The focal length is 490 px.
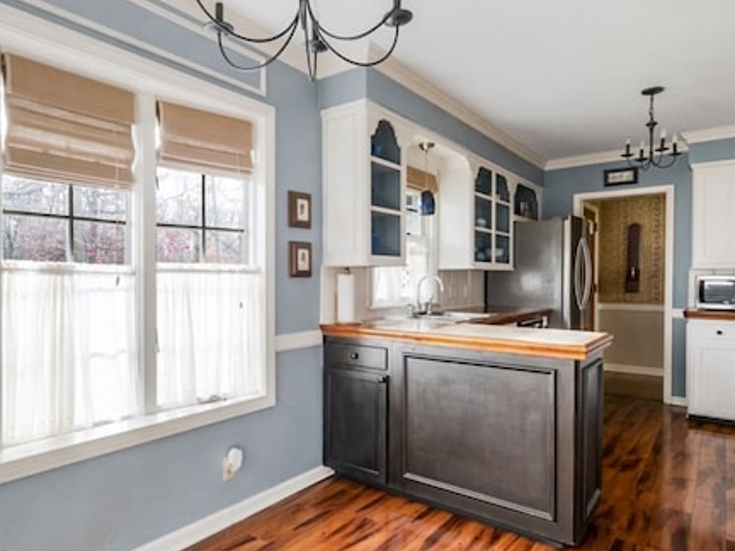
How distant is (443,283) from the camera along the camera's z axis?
460cm

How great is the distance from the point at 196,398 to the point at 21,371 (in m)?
0.84

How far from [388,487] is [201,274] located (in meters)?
1.61

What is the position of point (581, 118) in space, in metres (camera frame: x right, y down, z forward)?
(1.80, -1.33, 4.40)

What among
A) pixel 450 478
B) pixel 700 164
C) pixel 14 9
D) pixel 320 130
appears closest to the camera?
pixel 14 9

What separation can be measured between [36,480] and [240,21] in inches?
91.5

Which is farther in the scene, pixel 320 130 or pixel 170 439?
pixel 320 130

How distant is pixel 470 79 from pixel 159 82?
7.04 ft

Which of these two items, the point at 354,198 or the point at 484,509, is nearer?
the point at 484,509

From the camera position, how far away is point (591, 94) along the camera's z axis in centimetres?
384

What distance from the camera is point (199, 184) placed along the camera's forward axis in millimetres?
2545

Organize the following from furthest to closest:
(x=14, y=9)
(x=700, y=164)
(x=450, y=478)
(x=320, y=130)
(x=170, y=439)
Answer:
(x=700, y=164) → (x=320, y=130) → (x=450, y=478) → (x=170, y=439) → (x=14, y=9)

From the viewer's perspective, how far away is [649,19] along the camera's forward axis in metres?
2.76

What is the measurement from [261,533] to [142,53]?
2.34m

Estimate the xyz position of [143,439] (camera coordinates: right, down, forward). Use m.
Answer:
(-1.00, 0.73, 2.10)

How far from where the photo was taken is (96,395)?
6.76ft

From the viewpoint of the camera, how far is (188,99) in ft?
7.97

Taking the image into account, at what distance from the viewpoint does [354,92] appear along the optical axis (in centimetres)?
300

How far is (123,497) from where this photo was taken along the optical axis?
2024 millimetres

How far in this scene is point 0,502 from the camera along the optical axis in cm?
164

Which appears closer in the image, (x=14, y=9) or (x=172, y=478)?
(x=14, y=9)

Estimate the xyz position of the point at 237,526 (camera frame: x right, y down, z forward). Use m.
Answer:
(-0.67, 1.29, 2.45)

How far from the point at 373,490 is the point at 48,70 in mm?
2669
